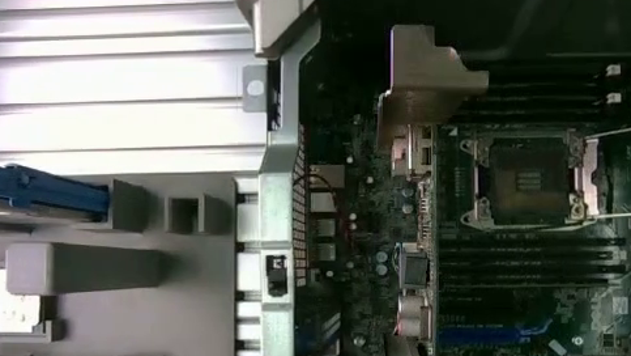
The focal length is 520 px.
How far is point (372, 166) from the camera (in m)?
0.393
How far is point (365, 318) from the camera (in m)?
0.393
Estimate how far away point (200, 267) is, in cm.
41.5
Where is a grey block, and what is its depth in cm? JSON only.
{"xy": [42, 268], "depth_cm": 27.5}
